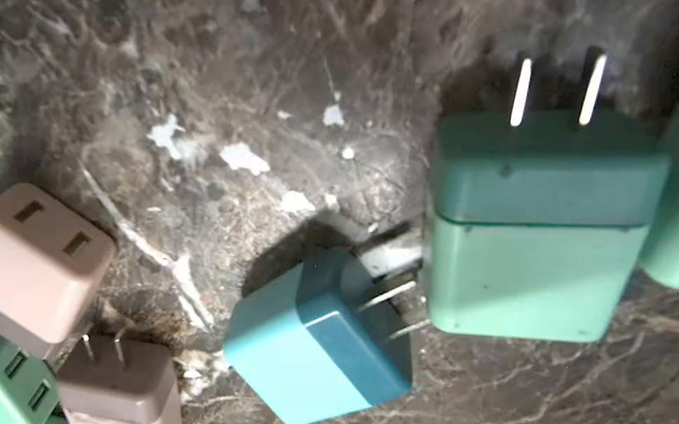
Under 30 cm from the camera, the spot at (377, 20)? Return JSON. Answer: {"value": true}
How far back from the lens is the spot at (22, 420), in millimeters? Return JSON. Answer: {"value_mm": 170}
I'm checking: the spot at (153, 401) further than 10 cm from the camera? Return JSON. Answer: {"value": true}
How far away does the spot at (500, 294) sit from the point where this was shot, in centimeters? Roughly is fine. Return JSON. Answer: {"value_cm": 13}
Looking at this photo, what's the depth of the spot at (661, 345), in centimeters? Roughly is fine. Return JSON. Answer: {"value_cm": 16}
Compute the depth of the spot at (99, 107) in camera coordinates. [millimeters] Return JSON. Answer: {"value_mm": 131}
